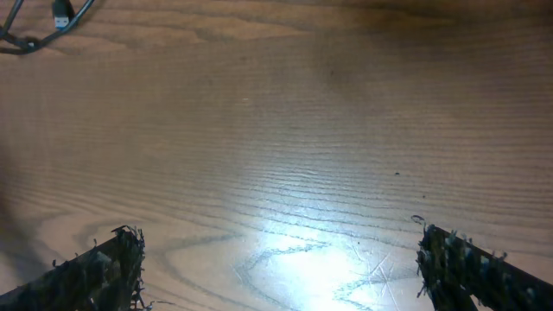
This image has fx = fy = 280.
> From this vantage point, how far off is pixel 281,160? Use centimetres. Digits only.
24.9
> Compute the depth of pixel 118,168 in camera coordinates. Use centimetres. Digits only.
30.4
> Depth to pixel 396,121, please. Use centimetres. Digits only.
21.8
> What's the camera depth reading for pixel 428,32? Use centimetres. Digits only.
20.5
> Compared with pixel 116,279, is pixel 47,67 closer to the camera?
No.
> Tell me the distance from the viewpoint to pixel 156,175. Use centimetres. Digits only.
29.0
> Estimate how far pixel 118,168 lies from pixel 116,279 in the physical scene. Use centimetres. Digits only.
25.4
